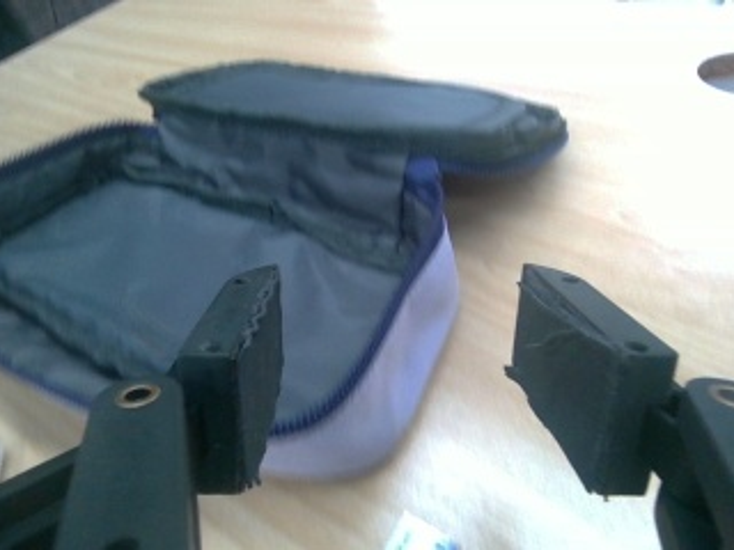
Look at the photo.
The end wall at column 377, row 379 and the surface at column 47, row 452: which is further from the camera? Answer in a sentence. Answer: That's the surface at column 47, row 452.
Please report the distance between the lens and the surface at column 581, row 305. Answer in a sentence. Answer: It's about 8.3 centimetres away.
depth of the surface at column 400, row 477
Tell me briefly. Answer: Maybe 15.2 centimetres.
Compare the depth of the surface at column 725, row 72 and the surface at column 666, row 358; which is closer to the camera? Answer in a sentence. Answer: Pretty sure it's the surface at column 666, row 358.
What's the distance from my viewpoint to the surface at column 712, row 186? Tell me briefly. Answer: Approximately 21.5 centimetres.
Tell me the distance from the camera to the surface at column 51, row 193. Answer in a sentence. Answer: The depth is 24.6 centimetres.
